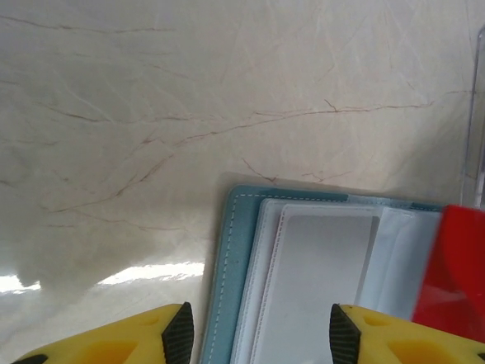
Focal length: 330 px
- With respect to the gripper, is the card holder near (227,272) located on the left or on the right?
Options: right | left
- left
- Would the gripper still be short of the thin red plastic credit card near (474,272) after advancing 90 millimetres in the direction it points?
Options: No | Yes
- No
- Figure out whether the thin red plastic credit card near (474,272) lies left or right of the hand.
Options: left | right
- right
